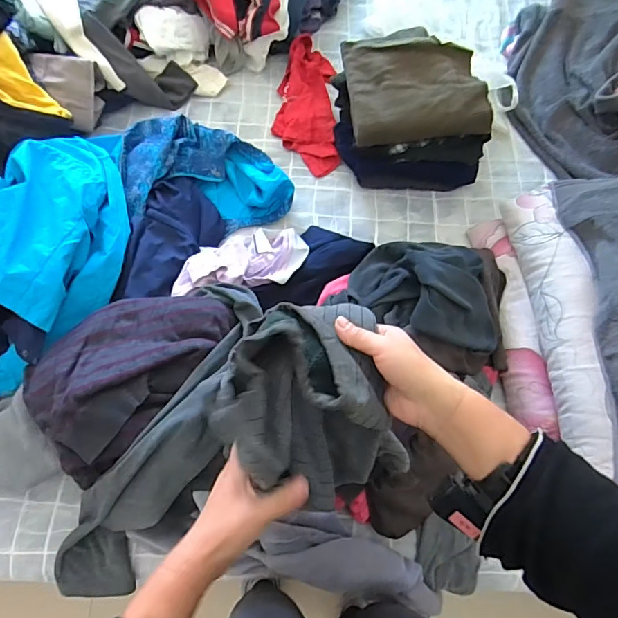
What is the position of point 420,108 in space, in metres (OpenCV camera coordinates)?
(0.228, -0.410, 0.919)

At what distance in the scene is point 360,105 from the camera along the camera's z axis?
95.6cm

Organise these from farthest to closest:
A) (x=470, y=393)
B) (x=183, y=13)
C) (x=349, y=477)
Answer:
1. (x=183, y=13)
2. (x=349, y=477)
3. (x=470, y=393)

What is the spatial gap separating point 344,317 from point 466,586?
24.53 inches

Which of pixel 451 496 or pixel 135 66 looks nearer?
pixel 451 496

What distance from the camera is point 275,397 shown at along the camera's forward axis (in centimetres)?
38.3

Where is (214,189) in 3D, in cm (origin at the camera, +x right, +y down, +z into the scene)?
(-21.5, -27.2, 102.6)

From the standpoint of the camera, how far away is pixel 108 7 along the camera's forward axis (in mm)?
1001

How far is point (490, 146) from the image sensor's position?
1179mm

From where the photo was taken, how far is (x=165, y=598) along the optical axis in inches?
13.17

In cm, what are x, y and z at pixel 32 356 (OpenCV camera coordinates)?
(-45.0, 7.7, 73.3)

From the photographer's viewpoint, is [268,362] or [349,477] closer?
[268,362]

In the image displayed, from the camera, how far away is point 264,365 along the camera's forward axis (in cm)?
38.9

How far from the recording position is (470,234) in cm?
104.0

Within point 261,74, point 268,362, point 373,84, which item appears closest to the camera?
point 268,362

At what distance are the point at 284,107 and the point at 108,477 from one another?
0.924 m

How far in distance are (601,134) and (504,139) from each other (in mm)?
223

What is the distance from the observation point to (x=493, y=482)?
1.078 feet

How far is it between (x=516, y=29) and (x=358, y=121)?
704 mm

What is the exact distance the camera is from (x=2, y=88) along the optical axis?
840 mm

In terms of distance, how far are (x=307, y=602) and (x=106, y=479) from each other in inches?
27.65

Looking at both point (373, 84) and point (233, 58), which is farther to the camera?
point (233, 58)

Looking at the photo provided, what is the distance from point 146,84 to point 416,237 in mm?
733
